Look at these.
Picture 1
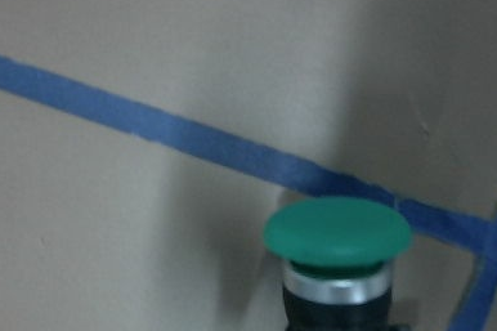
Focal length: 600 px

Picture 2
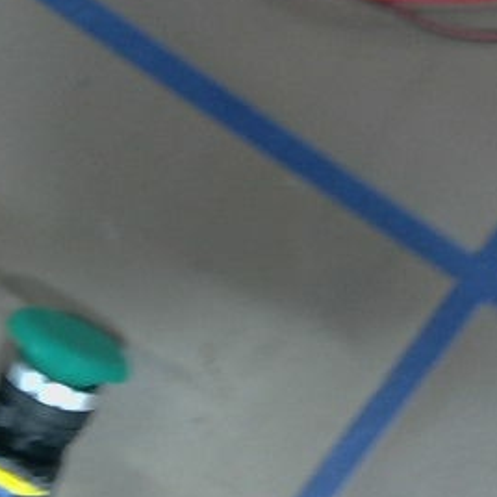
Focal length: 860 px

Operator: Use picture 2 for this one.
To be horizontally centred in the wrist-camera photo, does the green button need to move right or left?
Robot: right
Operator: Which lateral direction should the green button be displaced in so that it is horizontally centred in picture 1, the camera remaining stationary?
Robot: left
